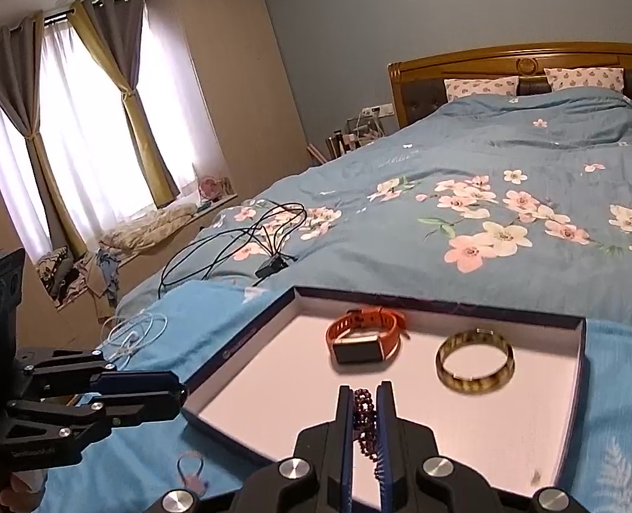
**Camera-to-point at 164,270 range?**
approximately 1.08 m

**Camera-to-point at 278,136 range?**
approximately 2.85 m

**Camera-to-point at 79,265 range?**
approximately 1.94 m

